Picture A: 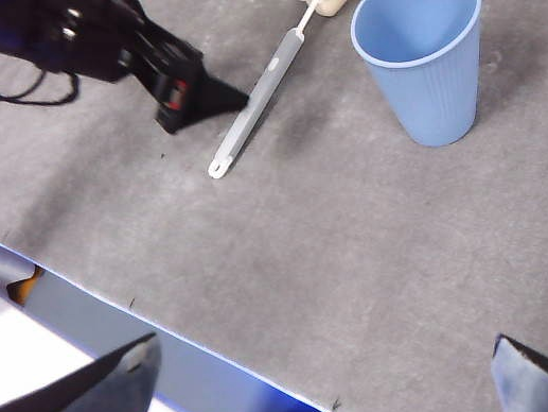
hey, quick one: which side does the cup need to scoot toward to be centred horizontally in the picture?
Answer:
left
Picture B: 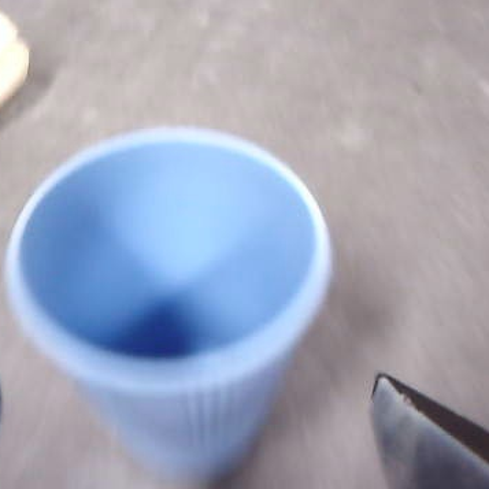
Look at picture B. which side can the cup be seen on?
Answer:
left
